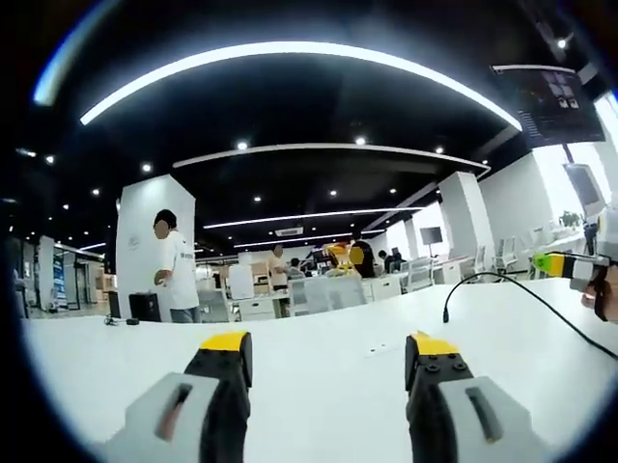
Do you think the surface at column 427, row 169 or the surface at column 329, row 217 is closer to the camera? The surface at column 427, row 169.
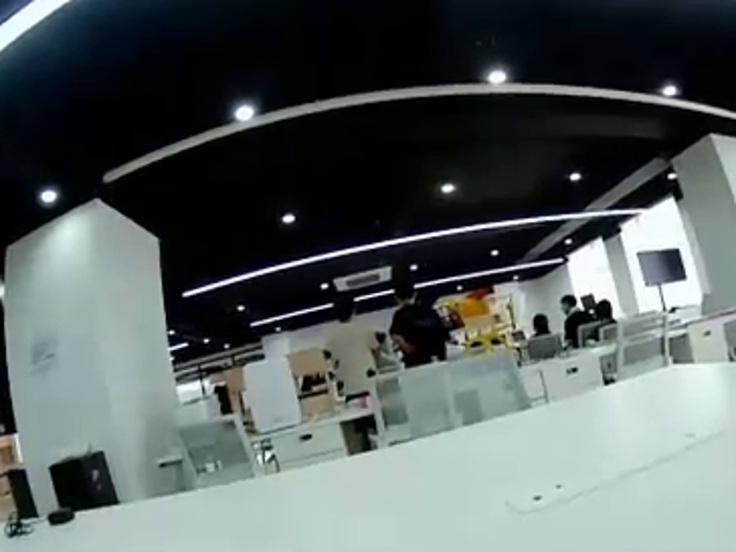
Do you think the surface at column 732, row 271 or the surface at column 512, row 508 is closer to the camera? The surface at column 512, row 508.
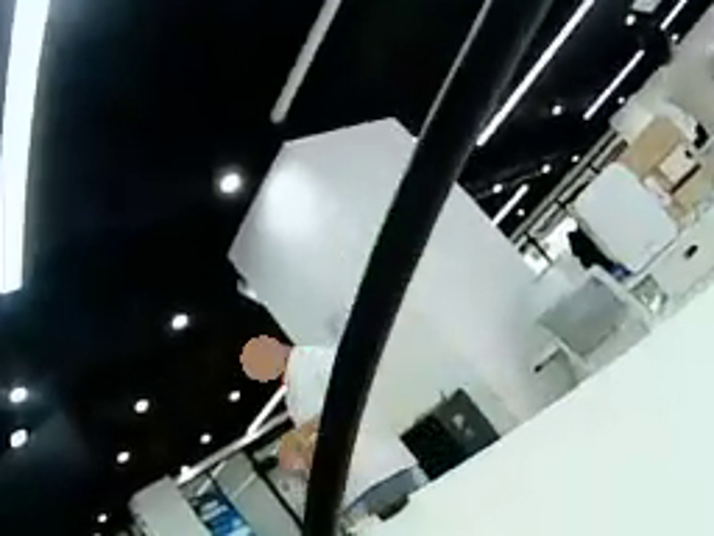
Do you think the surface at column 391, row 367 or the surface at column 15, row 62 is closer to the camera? The surface at column 15, row 62.
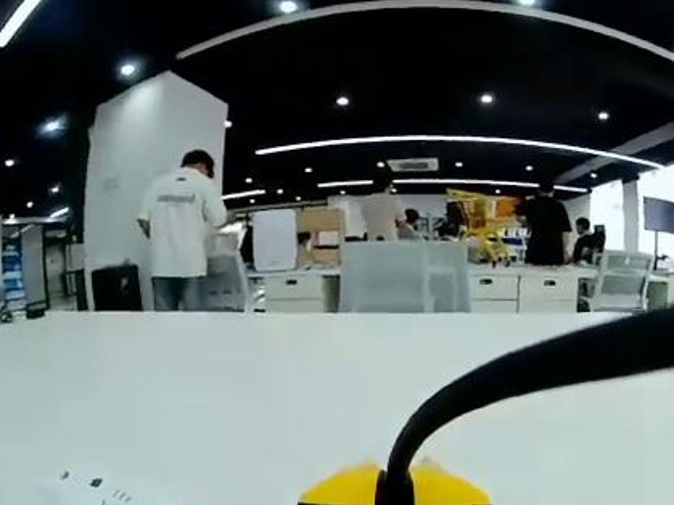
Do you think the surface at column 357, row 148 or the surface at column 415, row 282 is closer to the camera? The surface at column 415, row 282.
